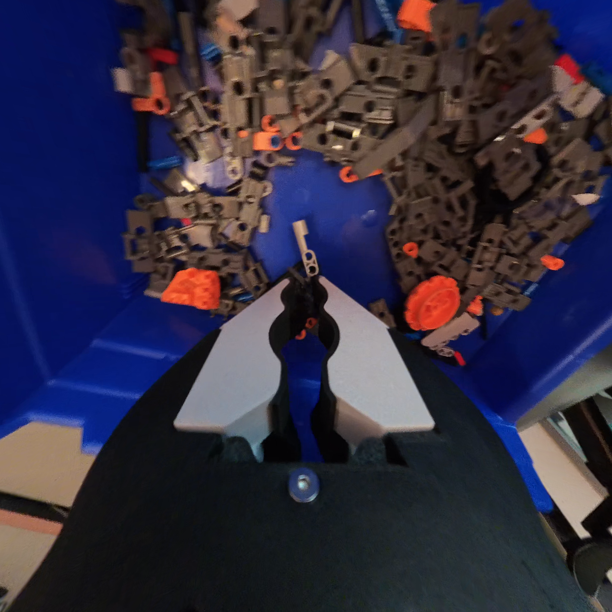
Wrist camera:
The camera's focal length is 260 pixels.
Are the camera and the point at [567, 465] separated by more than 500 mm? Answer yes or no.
yes
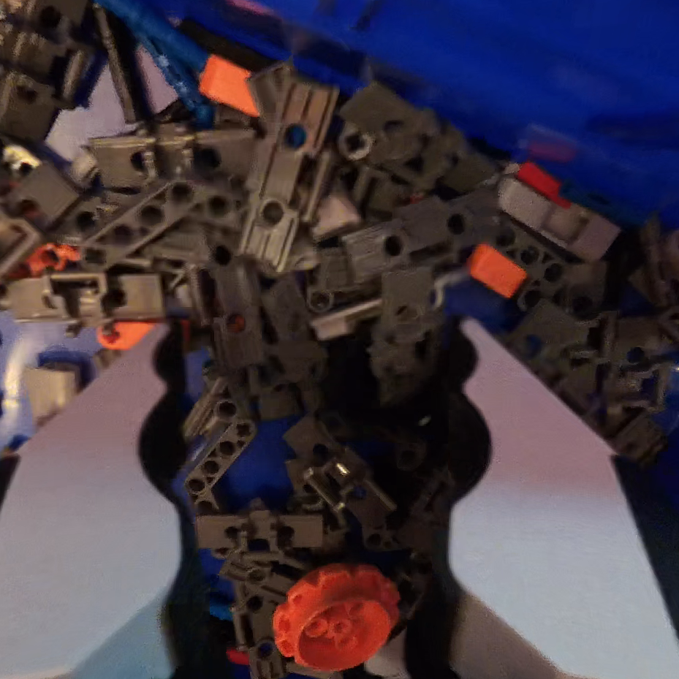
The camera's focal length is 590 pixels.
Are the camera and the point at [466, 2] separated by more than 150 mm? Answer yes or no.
no
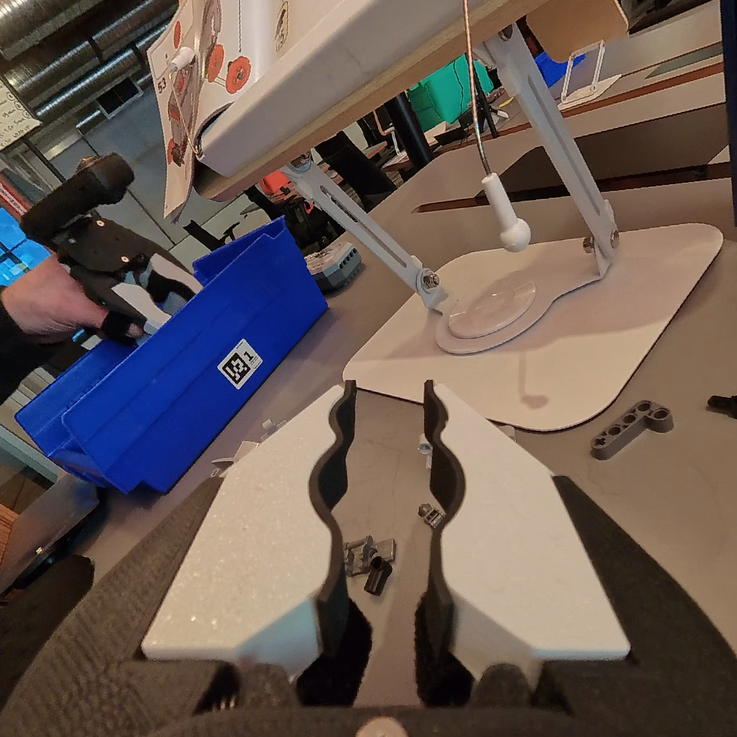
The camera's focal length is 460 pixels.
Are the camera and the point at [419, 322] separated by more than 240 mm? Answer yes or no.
yes
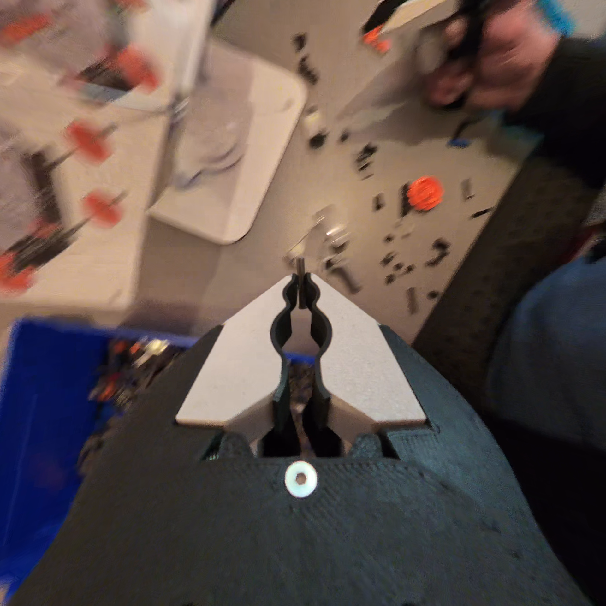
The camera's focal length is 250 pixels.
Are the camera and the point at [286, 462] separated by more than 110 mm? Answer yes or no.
no
